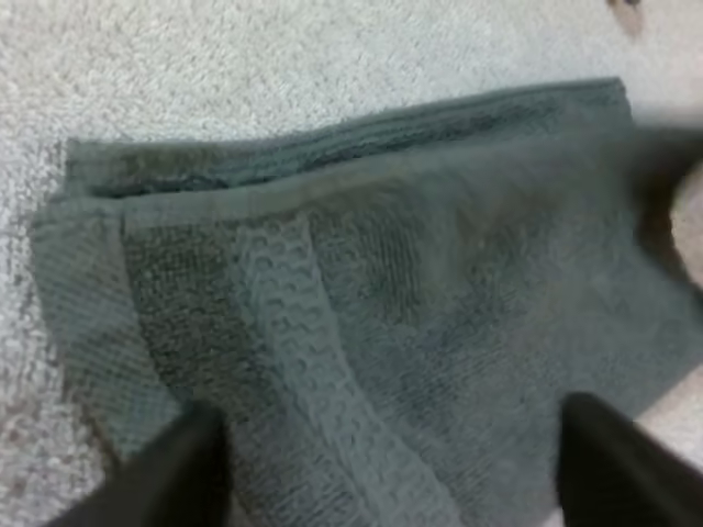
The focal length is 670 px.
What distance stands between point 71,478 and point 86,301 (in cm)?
5.6

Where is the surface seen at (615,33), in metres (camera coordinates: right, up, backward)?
(0.124, 0.120, -0.334)

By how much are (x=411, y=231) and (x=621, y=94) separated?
22.9 cm

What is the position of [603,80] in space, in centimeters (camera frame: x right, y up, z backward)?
(11.1, 9.1, -31.5)

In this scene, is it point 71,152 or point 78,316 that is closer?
point 78,316

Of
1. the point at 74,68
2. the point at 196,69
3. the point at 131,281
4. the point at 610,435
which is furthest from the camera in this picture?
the point at 196,69

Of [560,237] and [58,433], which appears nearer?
[58,433]

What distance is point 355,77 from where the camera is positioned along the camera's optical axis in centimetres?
21.0

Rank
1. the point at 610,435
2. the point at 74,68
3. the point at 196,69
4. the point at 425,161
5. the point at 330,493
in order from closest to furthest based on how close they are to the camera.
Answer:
the point at 610,435
the point at 330,493
the point at 74,68
the point at 196,69
the point at 425,161

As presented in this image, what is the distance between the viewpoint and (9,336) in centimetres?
13.5

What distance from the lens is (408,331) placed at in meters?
0.138

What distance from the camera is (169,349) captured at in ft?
0.344

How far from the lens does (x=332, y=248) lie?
129mm

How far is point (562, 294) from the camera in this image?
257 millimetres

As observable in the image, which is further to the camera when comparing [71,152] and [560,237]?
[560,237]

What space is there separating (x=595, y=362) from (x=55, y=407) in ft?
0.652

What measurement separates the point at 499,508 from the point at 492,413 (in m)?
0.029

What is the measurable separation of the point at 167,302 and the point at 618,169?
25.2 centimetres

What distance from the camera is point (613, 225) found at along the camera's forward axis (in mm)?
293

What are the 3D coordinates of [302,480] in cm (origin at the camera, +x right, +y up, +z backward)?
(-1.1, -3.6, -11.8)

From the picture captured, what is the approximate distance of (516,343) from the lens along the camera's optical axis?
0.162 meters

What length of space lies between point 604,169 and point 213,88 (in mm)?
188

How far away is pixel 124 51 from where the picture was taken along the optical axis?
0.527 feet
